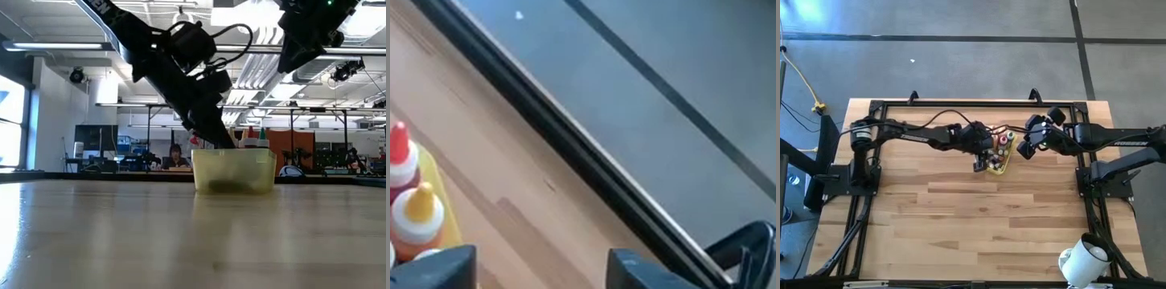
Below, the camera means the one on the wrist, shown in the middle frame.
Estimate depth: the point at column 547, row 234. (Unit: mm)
388mm

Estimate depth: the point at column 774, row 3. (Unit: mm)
2714mm

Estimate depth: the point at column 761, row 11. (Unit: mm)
2619mm

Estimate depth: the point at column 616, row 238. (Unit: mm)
416mm

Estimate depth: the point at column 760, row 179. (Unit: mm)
1902mm

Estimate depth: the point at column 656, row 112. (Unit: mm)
1869mm

